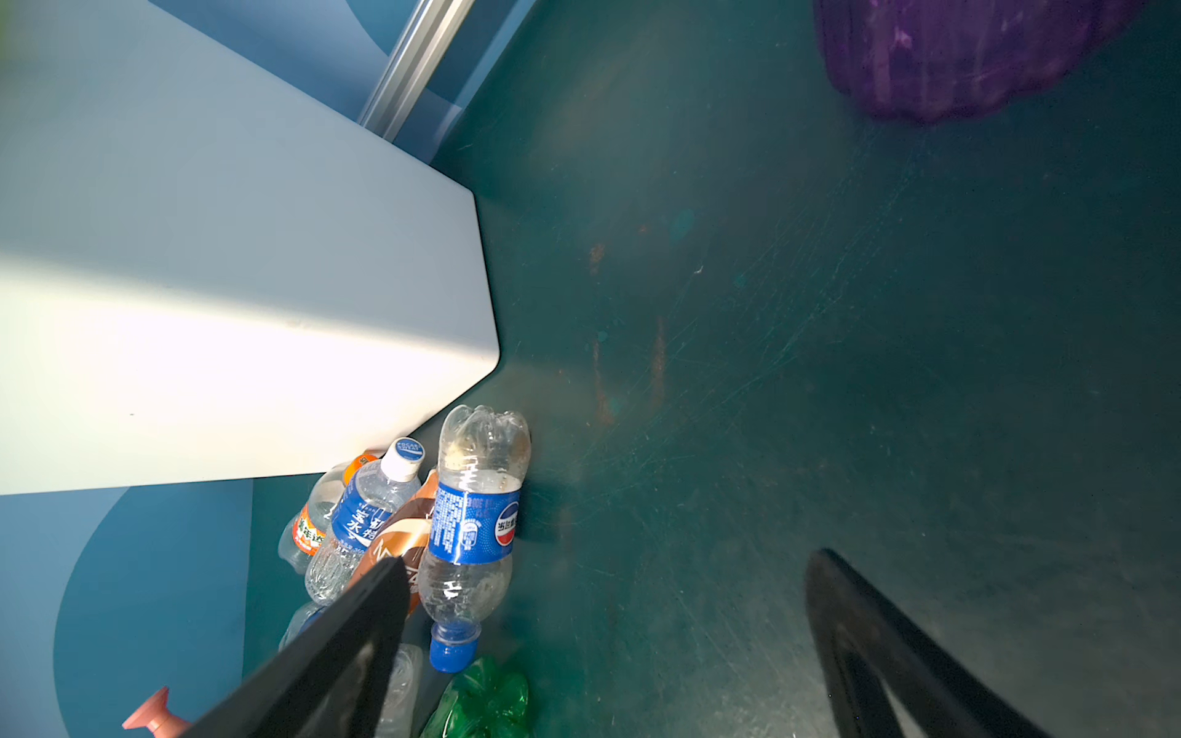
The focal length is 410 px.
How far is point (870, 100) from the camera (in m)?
0.173
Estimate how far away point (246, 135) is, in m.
0.255
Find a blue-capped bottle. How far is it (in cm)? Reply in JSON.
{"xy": [465, 570], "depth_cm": 26.2}
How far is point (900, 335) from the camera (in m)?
0.177
